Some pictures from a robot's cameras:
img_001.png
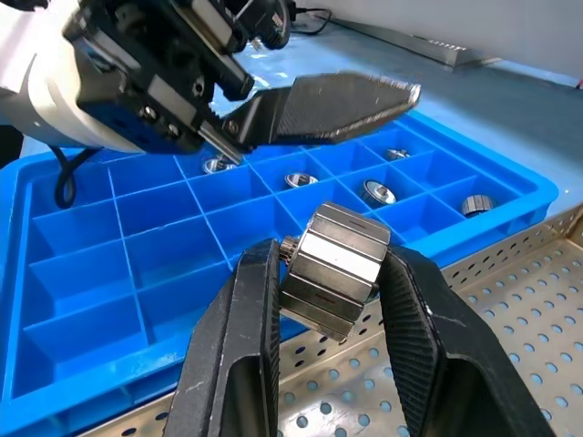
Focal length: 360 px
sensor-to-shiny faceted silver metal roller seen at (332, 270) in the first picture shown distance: 9 centimeters
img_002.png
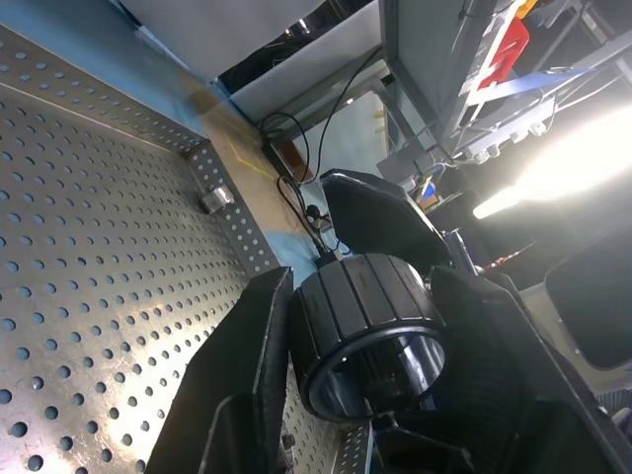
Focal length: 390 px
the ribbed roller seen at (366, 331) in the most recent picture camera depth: 7 centimeters
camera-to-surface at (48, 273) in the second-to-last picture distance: 22 centimeters
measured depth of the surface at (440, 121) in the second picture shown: 90 centimeters
